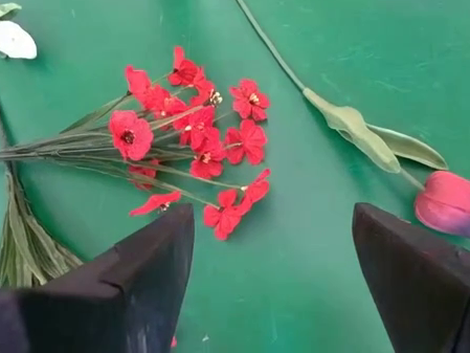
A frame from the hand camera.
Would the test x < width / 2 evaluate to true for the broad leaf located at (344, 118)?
no
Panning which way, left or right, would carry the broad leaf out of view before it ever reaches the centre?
left
